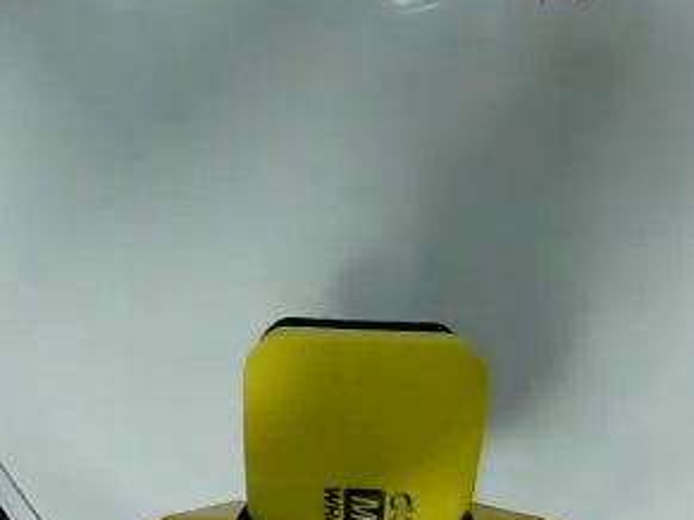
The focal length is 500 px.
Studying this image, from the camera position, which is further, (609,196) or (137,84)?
(137,84)

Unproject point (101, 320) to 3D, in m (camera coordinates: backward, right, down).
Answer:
(-0.188, -0.101, 0.024)

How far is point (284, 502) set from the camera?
0.295 feet

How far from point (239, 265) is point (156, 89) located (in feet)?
0.317

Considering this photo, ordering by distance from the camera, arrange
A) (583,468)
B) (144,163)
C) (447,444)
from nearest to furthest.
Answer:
(447,444)
(583,468)
(144,163)

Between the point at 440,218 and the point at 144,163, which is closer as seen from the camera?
the point at 440,218

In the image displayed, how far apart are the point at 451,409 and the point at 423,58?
0.153 m

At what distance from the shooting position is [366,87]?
0.195m

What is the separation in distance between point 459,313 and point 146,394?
12.2 cm

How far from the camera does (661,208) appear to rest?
0.169 metres

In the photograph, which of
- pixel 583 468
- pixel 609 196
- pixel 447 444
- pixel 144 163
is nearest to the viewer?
pixel 447 444

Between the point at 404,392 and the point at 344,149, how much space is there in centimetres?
12.0

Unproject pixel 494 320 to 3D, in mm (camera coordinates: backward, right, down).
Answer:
(-168, 51, 21)

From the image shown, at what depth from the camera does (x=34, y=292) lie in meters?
0.196

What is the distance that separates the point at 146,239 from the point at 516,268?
14.3 centimetres

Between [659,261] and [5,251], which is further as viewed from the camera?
[5,251]

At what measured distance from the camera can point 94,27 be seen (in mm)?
227

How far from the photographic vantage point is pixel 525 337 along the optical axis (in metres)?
0.166

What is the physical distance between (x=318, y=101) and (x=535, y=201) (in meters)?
0.093

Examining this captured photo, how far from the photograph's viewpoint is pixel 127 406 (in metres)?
0.179

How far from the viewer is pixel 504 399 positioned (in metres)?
0.162

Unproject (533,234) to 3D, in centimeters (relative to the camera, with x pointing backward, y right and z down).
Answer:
(-17.3, 6.7, -1.0)

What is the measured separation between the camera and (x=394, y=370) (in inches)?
3.63
